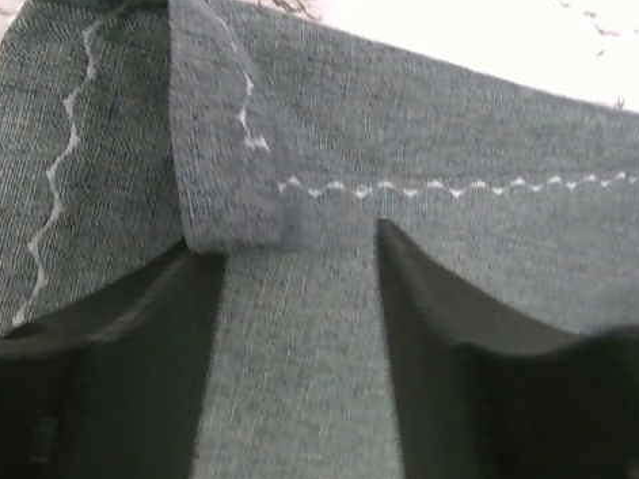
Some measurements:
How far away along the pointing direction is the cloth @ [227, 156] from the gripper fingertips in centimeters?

1.8 centimeters or so.

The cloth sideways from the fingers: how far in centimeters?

Something like 2.1 centimeters left.

